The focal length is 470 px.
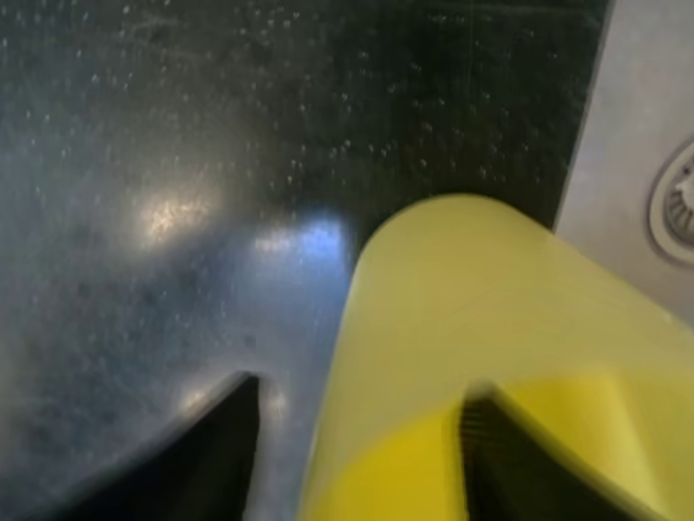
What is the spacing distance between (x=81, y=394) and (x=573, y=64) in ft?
0.576

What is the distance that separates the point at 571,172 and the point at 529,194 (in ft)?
0.040

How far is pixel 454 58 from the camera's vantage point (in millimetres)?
114

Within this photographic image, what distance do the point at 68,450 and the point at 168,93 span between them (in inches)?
5.22

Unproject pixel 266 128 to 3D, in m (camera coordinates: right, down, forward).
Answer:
(-0.021, -0.034, 0.119)

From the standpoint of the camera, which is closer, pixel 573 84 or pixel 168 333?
pixel 573 84

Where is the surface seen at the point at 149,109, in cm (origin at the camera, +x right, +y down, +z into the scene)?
(-5.0, -3.8, 11.7)

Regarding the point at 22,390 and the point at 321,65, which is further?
the point at 22,390

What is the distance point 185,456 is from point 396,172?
8.7 cm

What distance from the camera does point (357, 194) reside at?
12.8 centimetres

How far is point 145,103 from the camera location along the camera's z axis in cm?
11.6

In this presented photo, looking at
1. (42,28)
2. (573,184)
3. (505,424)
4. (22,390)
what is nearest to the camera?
(505,424)

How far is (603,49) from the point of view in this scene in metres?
0.115

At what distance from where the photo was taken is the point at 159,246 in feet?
0.434

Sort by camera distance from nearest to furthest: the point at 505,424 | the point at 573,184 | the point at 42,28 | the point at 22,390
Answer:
the point at 505,424, the point at 42,28, the point at 573,184, the point at 22,390

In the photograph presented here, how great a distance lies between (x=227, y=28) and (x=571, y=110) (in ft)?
0.287

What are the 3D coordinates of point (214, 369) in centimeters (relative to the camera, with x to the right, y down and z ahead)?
(-4.3, 3.5, 15.1)

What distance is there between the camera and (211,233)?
0.131 m

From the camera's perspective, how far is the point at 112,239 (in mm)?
131

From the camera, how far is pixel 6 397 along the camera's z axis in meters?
0.154

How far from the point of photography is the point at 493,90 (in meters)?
0.118

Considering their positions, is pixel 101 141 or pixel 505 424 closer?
pixel 505 424

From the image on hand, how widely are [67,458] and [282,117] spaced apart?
145 mm
